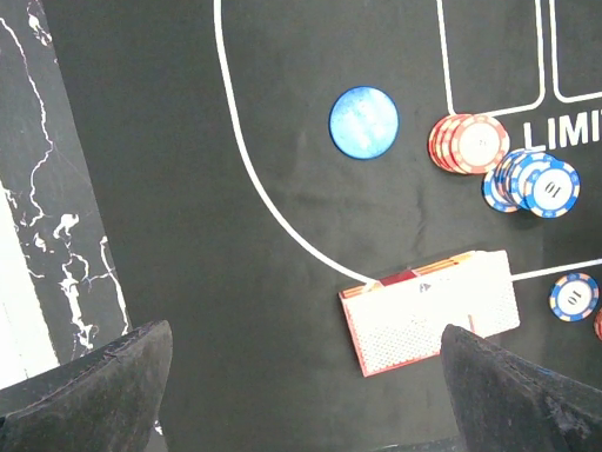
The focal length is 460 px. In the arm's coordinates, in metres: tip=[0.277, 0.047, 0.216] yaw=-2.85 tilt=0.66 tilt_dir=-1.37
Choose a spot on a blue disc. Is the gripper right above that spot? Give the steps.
Blue disc: at (362, 115)
Spot straight below the gripper: (289, 245)
Error right in the image ≈ 0.053 m
Error up in the image ≈ 0.092 m
Image right, in the arm's axes = (cos(yaw), sin(yaw)) = (cos(-2.85), sin(-2.85)) = (-0.958, -0.287)
Image up, in the arm's axes = (-sin(yaw), cos(yaw)) = (0.287, -0.958)
Move = error right × image right + error up × image up = 0.053 × (-0.958, -0.287) + 0.092 × (0.287, -0.958) = (-0.024, -0.103) m
Target = tip + move = (0.277, 0.047) + (-0.024, -0.103) = (0.253, -0.056) m
Distance to move = √((-0.024)² + (-0.103)²) = 0.106 m
Lined up (within 0.02 m)? 0.106 ≥ 0.02, so no
